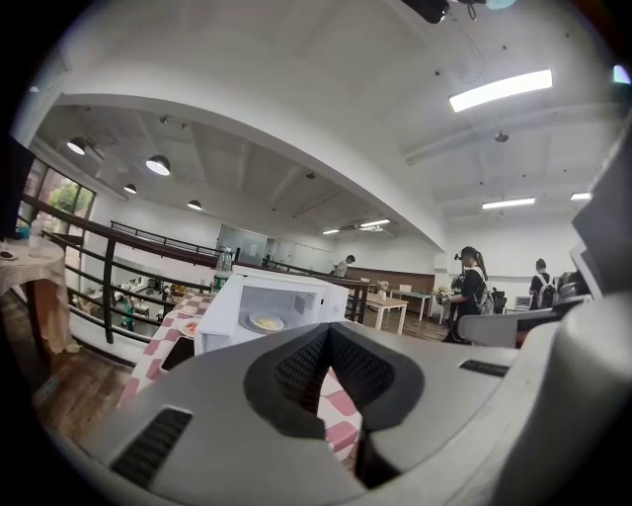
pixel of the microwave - (287, 295)
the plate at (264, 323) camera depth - 0.52 metres
